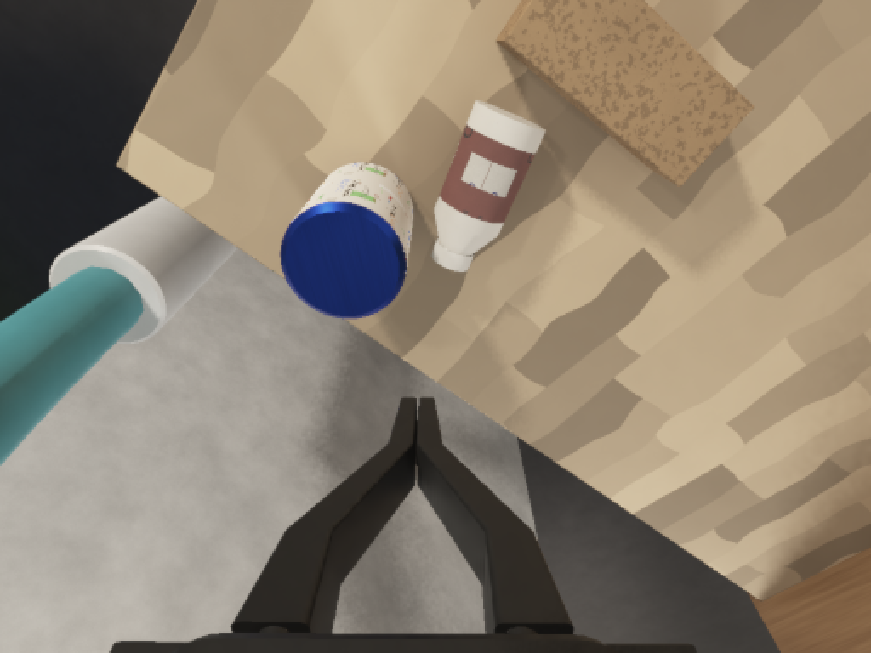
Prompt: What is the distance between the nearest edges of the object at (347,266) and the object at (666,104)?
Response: 11.0 cm

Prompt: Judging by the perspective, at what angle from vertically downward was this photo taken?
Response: 30 deg

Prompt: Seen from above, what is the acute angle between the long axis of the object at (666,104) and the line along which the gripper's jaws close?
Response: 35 deg

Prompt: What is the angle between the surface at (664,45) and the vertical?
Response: 90 deg

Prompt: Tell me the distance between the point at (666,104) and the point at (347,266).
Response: 21.4 cm

